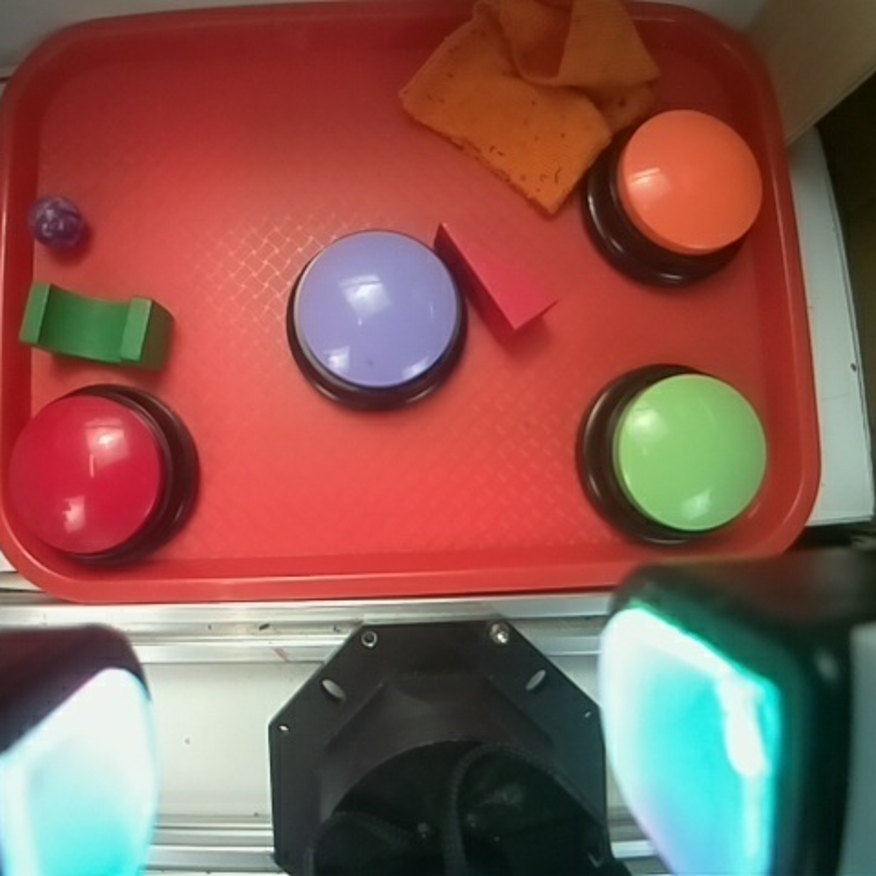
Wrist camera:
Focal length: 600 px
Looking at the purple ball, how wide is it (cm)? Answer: 2.6 cm
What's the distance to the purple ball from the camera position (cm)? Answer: 28.1 cm
